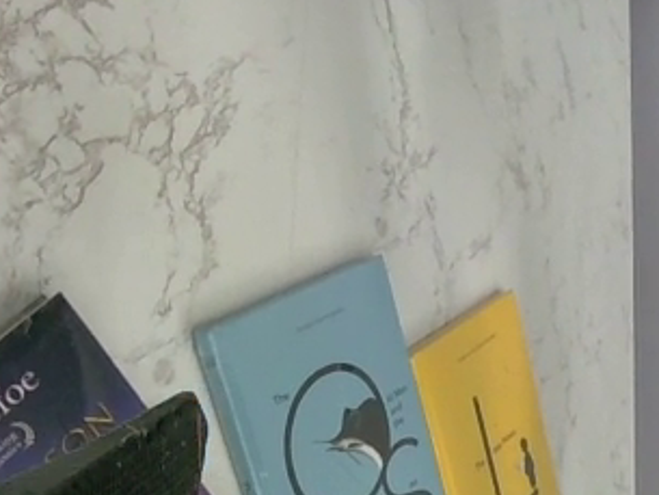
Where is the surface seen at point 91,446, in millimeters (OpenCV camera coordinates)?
(-33, 28, 124)

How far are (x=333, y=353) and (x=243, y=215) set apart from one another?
9.4 centimetres

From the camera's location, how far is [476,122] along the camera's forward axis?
66.6cm

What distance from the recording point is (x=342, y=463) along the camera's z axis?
486mm

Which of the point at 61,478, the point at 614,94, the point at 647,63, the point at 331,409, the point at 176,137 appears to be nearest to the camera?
the point at 61,478

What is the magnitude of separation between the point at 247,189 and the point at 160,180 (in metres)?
0.056

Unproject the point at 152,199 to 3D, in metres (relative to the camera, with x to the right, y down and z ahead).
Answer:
(-0.084, -0.022, 0.429)

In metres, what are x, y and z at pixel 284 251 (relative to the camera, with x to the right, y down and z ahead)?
(-0.024, 0.003, 0.492)

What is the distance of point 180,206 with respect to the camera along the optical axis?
441 millimetres

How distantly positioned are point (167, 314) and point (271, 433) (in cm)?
8.3

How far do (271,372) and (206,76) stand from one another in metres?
0.159

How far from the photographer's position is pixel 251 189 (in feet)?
1.572

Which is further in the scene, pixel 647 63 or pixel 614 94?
pixel 647 63

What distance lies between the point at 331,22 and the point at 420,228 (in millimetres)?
148

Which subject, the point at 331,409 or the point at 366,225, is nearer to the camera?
the point at 331,409

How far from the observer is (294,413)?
46.4cm

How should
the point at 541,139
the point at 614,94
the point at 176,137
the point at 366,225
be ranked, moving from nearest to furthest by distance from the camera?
the point at 176,137 < the point at 366,225 < the point at 541,139 < the point at 614,94

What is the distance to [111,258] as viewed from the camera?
40.8 centimetres

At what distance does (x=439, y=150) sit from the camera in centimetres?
62.4

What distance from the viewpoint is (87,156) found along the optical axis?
15.98 inches

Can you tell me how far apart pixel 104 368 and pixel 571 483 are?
1.610ft

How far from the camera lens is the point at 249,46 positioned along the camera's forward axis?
49.2 centimetres

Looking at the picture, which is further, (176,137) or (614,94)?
(614,94)
